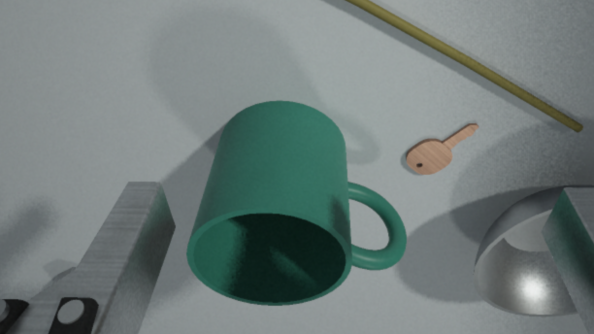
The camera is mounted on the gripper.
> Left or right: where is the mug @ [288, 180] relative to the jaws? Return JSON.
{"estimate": "left"}
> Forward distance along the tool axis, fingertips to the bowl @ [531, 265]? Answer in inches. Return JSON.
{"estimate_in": 3.9}
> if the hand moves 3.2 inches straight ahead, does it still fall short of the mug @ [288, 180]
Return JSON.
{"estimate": false}
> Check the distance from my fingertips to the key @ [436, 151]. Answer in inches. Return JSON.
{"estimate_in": 5.7}
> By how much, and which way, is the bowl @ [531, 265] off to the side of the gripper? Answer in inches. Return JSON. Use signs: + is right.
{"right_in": 5.4}
